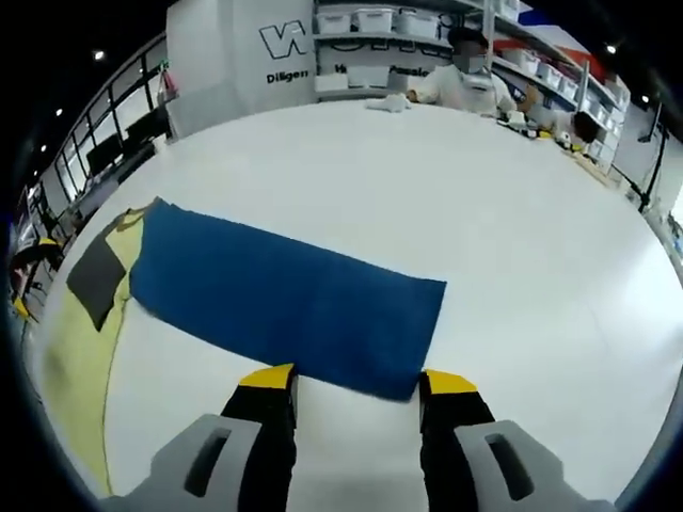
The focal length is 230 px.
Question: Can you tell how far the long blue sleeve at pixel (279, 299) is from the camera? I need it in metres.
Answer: The camera is 0.154 meters from the long blue sleeve at pixel (279, 299).

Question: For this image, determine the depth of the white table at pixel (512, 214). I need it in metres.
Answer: About 0.219 meters from the camera.

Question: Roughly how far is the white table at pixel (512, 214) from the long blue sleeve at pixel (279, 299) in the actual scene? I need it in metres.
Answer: 0.267 meters or so.

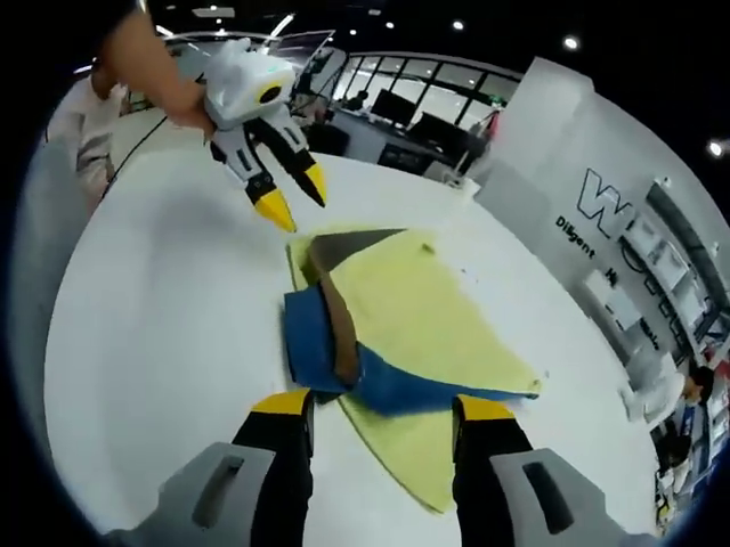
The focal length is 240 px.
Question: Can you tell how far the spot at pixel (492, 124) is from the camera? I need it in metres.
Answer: The camera is 1.873 meters from the spot at pixel (492, 124).

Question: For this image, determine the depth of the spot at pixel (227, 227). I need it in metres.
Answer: About 0.242 meters from the camera.

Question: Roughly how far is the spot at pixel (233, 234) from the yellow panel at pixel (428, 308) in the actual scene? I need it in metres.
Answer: 0.245 meters or so.

